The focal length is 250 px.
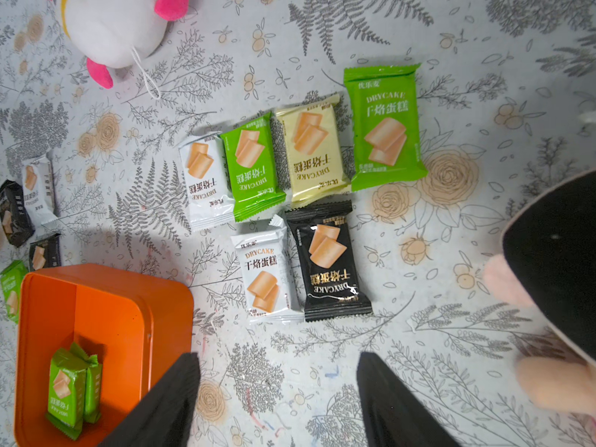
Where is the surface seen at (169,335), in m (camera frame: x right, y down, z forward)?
(-0.118, 0.096, 0.221)

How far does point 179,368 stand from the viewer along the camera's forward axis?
0.259ft

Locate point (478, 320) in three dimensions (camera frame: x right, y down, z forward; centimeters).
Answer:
(12.6, 6.4, 18.8)

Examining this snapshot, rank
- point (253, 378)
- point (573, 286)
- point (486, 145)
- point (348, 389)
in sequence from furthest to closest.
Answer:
point (253, 378)
point (348, 389)
point (486, 145)
point (573, 286)

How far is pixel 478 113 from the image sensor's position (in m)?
0.188

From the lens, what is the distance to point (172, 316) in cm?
22.5

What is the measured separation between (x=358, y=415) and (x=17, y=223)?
0.479 metres

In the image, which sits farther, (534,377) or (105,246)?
(105,246)

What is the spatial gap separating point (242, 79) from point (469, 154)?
0.662ft

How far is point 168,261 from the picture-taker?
263 mm

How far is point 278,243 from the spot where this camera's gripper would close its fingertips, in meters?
0.123

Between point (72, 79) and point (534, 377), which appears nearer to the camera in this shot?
point (534, 377)

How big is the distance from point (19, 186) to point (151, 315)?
335mm

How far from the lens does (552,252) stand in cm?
12.2

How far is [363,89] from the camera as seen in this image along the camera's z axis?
18.9cm

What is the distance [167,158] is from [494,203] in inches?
11.65

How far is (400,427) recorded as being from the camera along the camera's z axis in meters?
0.068

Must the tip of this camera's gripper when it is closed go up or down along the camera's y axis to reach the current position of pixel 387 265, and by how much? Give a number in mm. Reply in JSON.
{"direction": "up", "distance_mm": 20}

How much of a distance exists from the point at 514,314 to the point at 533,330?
14 millimetres

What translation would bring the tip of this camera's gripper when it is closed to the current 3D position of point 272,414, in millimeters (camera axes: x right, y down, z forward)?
(-17, 113, 135)

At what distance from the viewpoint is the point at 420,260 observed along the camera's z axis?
19.8 centimetres

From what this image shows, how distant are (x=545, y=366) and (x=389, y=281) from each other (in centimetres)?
9.5

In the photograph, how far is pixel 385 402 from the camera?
0.076 m

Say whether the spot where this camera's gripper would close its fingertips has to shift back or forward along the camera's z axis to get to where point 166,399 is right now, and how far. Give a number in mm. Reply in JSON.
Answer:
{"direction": "back", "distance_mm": 28}

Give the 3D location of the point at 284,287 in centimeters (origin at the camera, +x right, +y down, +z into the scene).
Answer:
(-1.2, 5.0, 21.1)

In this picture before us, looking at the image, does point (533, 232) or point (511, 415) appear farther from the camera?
point (511, 415)

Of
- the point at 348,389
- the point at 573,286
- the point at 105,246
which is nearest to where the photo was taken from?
the point at 573,286
